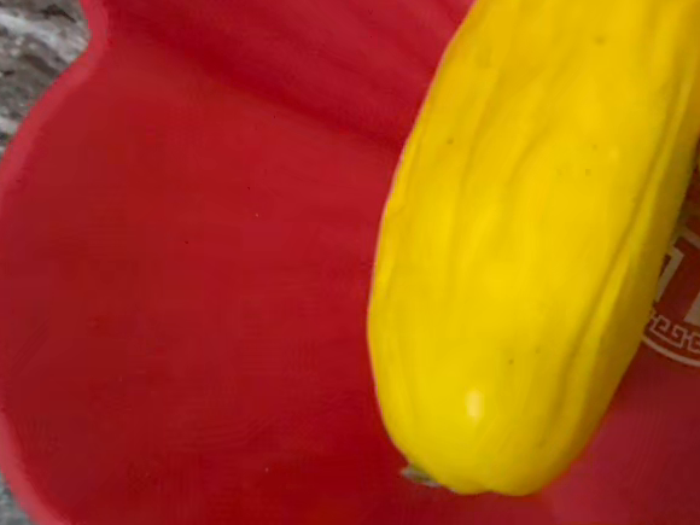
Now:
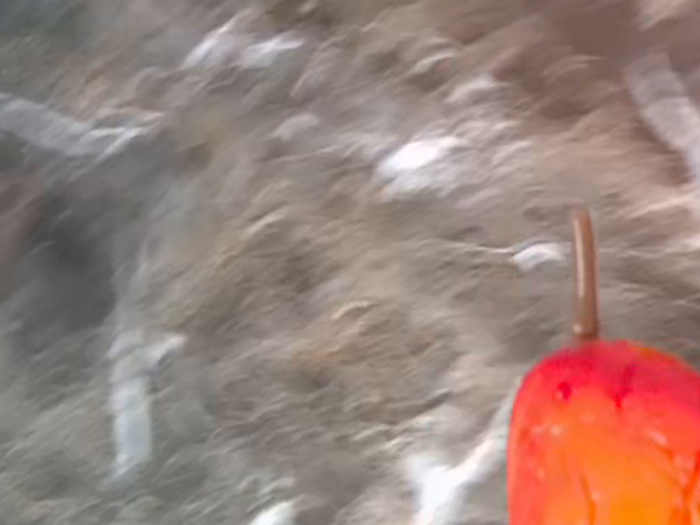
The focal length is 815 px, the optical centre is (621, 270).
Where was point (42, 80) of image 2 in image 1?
out of view
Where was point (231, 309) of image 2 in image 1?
out of view
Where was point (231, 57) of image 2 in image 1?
out of view
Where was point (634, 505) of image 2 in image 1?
moved
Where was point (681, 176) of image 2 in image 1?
out of view
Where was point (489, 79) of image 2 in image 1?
out of view
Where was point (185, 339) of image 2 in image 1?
out of view
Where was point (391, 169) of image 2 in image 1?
out of view
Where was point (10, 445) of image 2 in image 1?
out of view
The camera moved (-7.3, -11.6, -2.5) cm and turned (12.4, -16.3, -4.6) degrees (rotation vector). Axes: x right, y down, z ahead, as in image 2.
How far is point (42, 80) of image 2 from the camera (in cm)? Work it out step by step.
Match in image 1: out of view, so can't triangulate
Depth ~ 36.0 cm
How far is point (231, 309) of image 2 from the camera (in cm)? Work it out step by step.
Match in image 1: out of view, so can't triangulate
Depth ~ 30.3 cm
